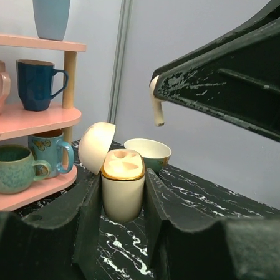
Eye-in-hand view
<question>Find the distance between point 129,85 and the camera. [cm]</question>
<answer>98.1</answer>
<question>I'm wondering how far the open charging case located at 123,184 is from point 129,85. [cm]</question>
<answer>90.1</answer>
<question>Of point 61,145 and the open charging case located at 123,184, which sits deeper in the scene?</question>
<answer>point 61,145</answer>
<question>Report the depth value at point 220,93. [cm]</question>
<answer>13.9</answer>
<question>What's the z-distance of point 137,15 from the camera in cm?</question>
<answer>89.5</answer>
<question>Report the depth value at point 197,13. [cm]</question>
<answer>78.0</answer>
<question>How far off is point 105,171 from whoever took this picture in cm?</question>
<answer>11.7</answer>
